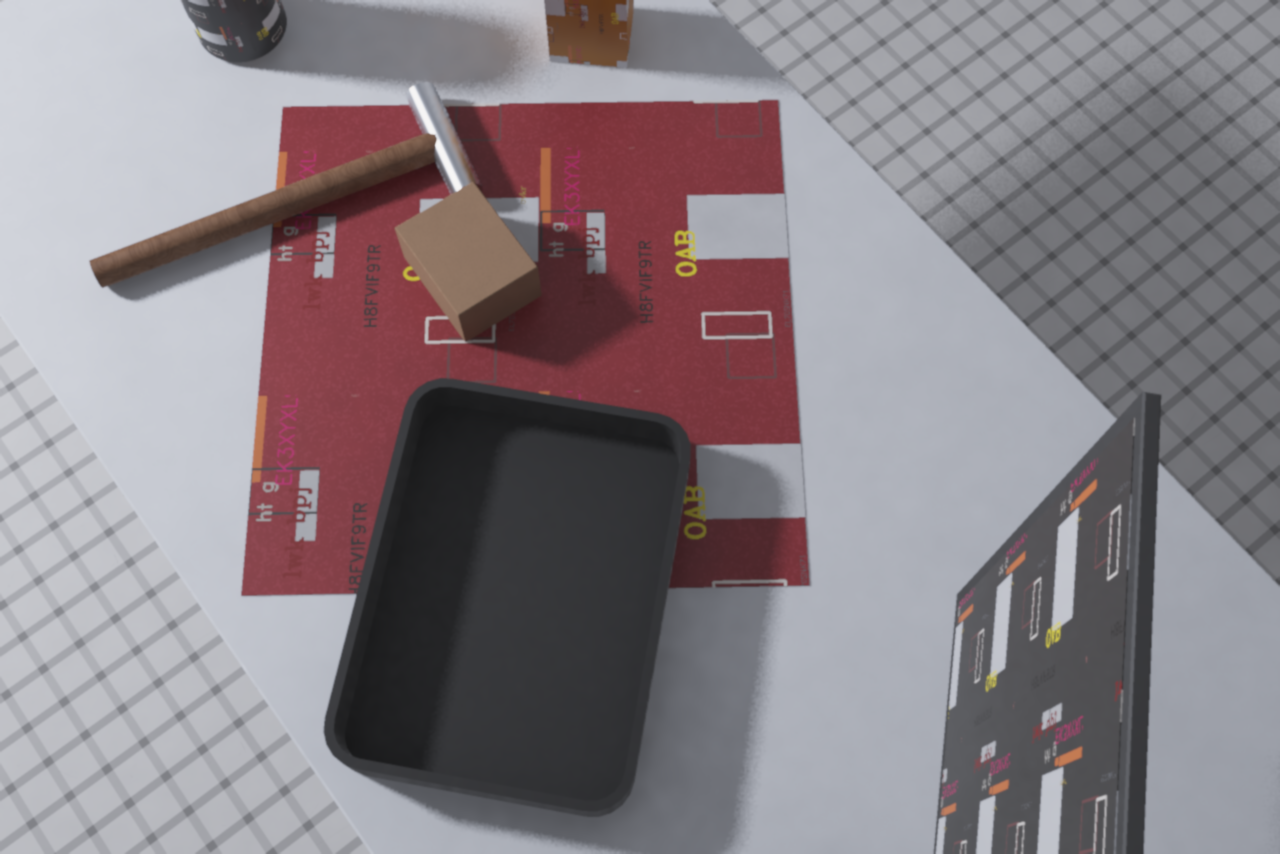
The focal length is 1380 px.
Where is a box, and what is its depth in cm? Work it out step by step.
Location: (469, 261)
Opposite edges: (431, 206), (508, 314)
Apparent size = √((508 − 431)² + (314 − 206)²) = 133 px
Real size ≈ 10.7 cm
Depth = focal length × real size / apparent size = 1380 × 10.7 / 133 = 111.0 cm
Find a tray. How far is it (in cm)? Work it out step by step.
Location: (512, 598)
Opposite edges: (471, 795), (544, 394)
Apparent size = √((544 − 471)² + (795 − 394)²) = 408 px
Real size ≈ 30.3 cm
Depth = focal length × real size / apparent size = 1380 × 30.3 / 408 = 102.5 cm
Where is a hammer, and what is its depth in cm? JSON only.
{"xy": [304, 193], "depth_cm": 114.6}
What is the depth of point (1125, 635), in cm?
55.5
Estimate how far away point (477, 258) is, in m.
1.094
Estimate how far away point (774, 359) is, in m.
1.121
